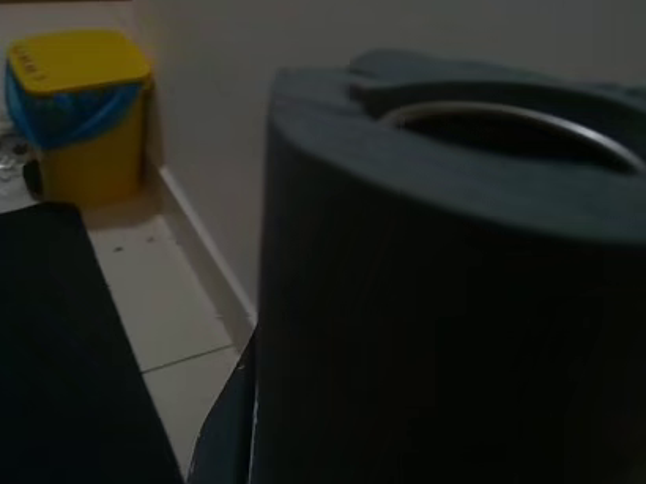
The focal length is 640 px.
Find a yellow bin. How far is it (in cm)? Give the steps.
Position in the image: (81, 112)
Opposite edges: (10, 117), (147, 117)
Span in the image = 147 - 10 = 137 px
Physical span ~ 22.7 cm
Depth = focal length * physical span / span in the image = 640 * 22.7 / 137 = 106.0 cm
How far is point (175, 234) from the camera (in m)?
1.13
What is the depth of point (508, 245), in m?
0.07
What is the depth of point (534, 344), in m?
0.07
